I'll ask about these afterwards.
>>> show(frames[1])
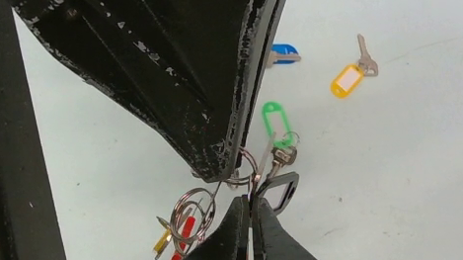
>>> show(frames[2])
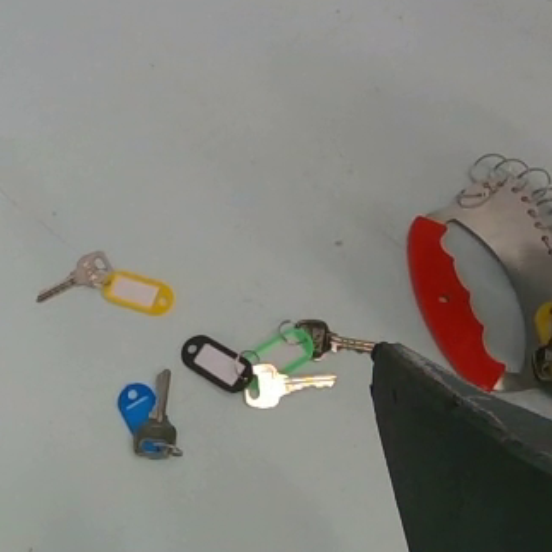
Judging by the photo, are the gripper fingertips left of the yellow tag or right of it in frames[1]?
left
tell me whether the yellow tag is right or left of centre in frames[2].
left
